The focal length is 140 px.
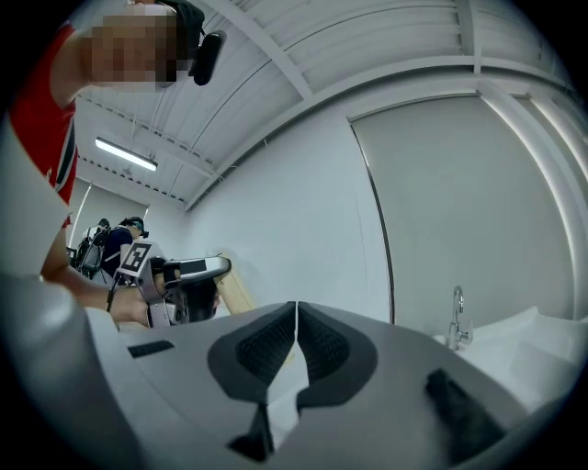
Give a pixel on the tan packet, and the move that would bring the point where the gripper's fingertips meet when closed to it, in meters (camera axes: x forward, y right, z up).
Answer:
[236, 290], offset (0.081, -0.079, -0.032)

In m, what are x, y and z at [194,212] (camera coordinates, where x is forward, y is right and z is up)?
(2.708, -2.265, 0.470)

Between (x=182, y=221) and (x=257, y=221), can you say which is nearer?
(x=257, y=221)

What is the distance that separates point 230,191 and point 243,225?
0.755 m

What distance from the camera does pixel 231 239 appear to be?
4.438ft

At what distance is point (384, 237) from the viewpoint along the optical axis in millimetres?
621

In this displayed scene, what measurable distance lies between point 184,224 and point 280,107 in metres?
3.241

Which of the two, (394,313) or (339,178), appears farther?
(339,178)

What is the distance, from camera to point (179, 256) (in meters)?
2.637

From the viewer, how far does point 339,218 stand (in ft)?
2.440

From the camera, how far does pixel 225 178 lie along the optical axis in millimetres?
2007

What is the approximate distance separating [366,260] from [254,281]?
800mm

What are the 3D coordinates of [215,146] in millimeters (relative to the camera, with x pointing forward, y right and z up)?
(1635, -1137, 1247)

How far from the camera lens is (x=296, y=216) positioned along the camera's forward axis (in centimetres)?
92.8

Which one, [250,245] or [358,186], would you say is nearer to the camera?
[358,186]

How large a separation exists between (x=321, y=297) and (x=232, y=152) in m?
2.067

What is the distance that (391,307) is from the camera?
51.8 centimetres

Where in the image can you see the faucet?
[455, 330]

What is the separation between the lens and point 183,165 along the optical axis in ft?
6.097
